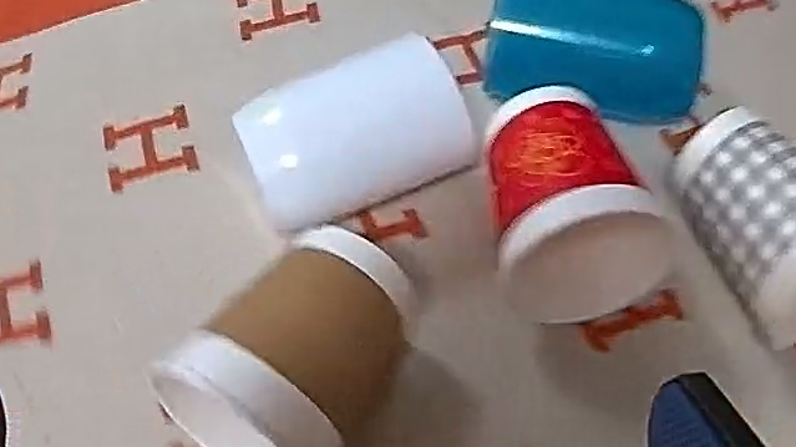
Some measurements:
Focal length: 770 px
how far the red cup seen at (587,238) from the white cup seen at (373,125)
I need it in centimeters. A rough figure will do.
About 10 cm.

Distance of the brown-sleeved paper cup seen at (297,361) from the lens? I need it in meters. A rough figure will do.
About 0.24 m.

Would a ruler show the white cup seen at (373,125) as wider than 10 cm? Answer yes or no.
No.

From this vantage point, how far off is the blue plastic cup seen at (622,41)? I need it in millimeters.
About 324 mm.

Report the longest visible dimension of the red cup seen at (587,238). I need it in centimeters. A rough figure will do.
About 10 cm.

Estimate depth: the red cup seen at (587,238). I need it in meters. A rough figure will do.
About 0.27 m.

